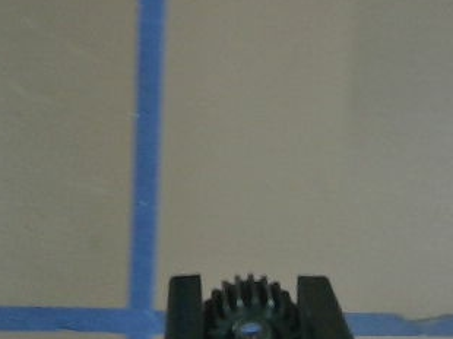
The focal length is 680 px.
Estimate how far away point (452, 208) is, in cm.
27.7
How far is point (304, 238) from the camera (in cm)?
27.2
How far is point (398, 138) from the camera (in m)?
0.271
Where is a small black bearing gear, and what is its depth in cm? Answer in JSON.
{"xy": [252, 316], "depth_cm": 14.0}
